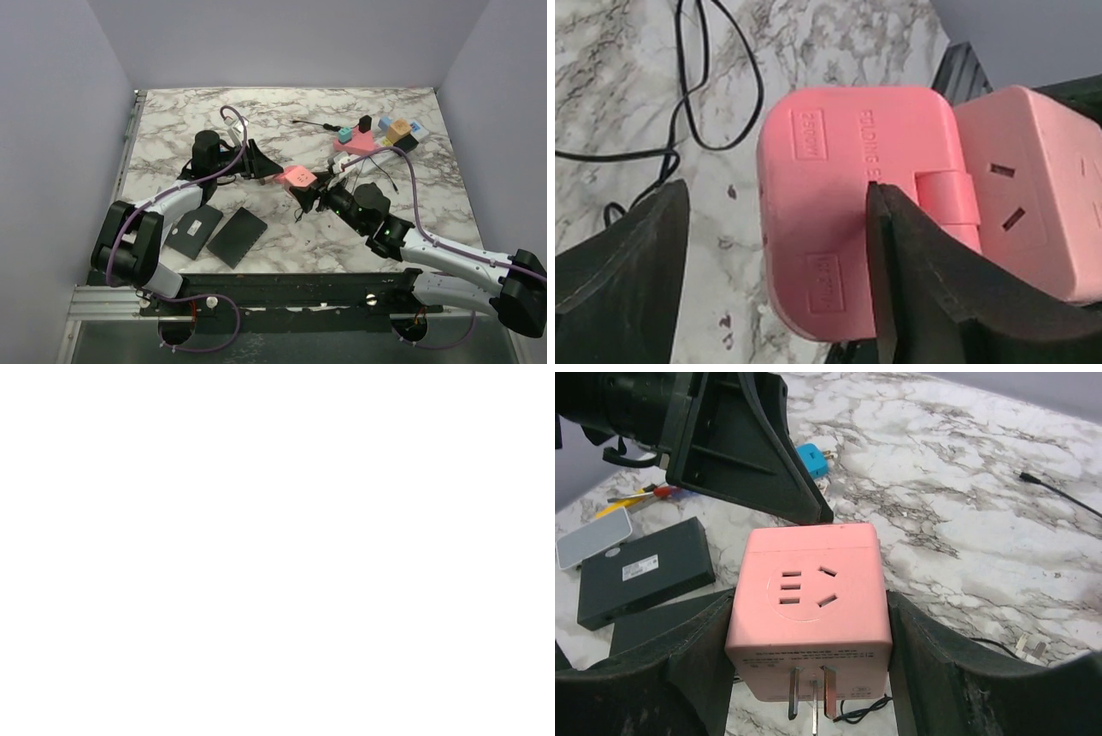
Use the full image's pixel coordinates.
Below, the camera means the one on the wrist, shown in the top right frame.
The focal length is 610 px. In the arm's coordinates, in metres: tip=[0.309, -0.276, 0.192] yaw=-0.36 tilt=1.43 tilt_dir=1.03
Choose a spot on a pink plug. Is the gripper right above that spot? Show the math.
Pink plug: pixel (827, 198)
Spot straight below the gripper: (757, 203)
Error right in the image: about 0.013 m
Error up in the image: about 0.003 m
Image right, in the arm's axes = (cos(yaw), sin(yaw)) = (cos(-0.36), sin(-0.36)) = (0.936, -0.352)
Image up, in the arm's axes = (-sin(yaw), cos(yaw)) = (0.352, 0.936)
Move = error right * image right + error up * image up = 0.013 * (0.936, -0.352) + 0.003 * (0.352, 0.936) = (0.013, -0.002) m
Target = tip + move = (0.309, -0.276) + (0.013, -0.002) = (0.322, -0.278) m
Distance to move = sqrt(0.013^2 + (-0.002)^2) = 0.013 m
Lined up (within 0.02 m)? 0.013 < 0.02, so yes
